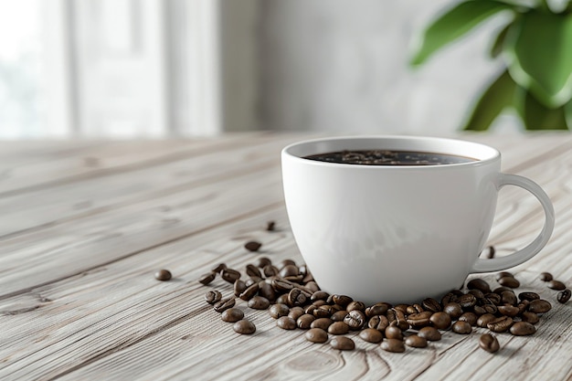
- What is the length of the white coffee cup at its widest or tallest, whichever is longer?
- Approximately 4.1 in.
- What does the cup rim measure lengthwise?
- Approximately 3.5 in.
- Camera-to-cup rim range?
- Approximately 21.0 in.
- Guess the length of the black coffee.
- Approximately 2.8 in.
